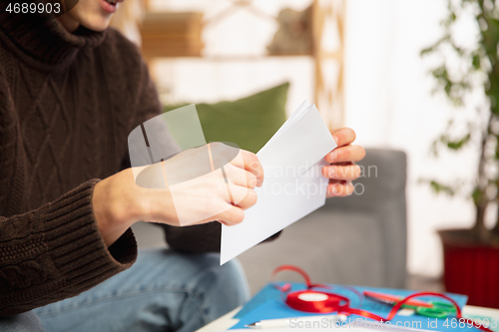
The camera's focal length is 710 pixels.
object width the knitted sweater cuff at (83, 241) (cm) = 10
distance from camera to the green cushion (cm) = 167
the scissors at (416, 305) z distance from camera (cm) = 84
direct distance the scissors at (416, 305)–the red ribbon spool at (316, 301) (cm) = 12
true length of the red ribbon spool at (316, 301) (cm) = 8
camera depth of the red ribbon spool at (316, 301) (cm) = 84
